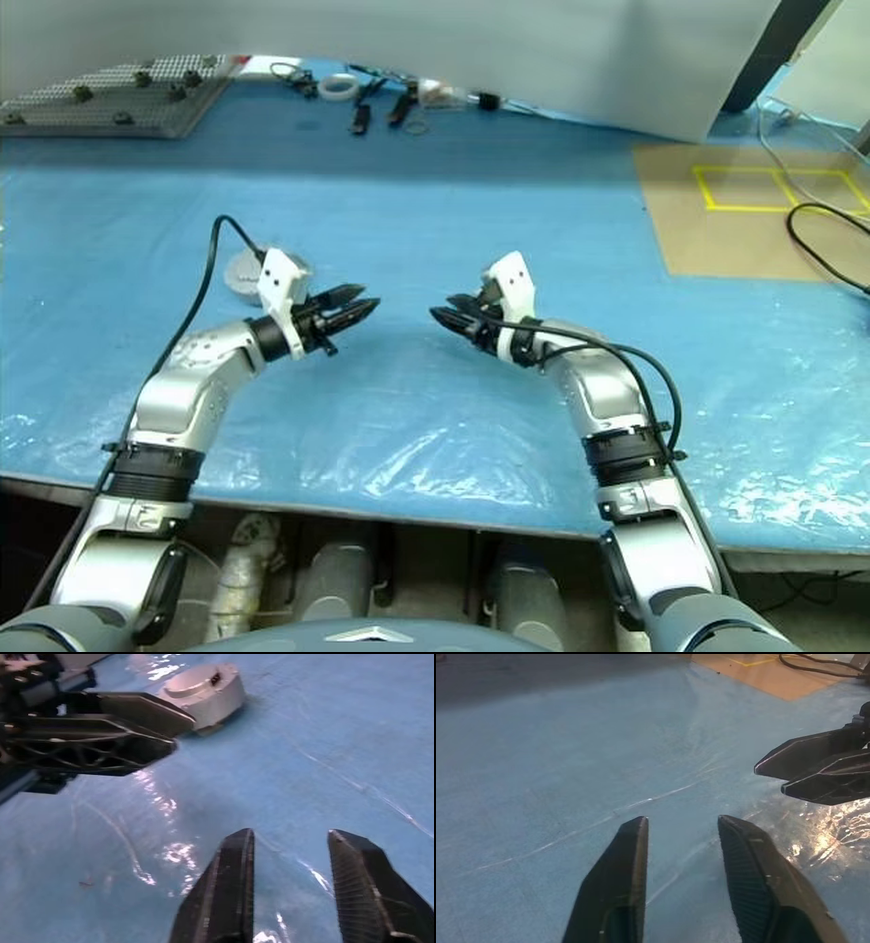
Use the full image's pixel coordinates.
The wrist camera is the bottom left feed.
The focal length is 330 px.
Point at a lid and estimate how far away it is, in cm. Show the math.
Location: (189, 681)
Opposite edges: (166, 691), (218, 670)
Size in pixels = sqrt((218 - 166)^2 + (691 - 670)^2) = 56 px
True size ≈ 5.5 cm
Distance = focal length * true size / size in pixels = 330 * 5.5 / 56 = 32.4 cm
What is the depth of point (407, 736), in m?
0.23
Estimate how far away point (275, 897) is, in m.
0.17
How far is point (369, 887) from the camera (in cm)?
7.0
